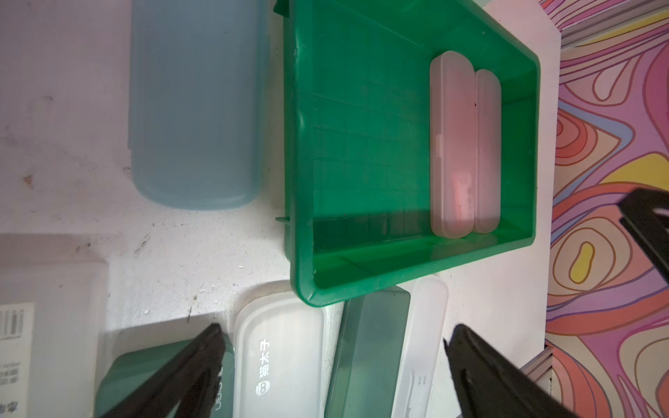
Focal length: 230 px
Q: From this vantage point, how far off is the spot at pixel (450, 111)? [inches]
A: The camera is 11.2 in from the spot at pixel (450, 111).
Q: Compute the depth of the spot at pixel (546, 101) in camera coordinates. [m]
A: Its depth is about 0.516 m.
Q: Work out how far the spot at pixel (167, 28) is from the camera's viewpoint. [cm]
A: 13.7 cm, roughly.
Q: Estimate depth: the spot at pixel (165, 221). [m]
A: Maybe 0.153 m.
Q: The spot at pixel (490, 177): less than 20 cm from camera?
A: no
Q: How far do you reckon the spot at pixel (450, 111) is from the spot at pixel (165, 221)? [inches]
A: Roughly 12.1 in in a straight line.
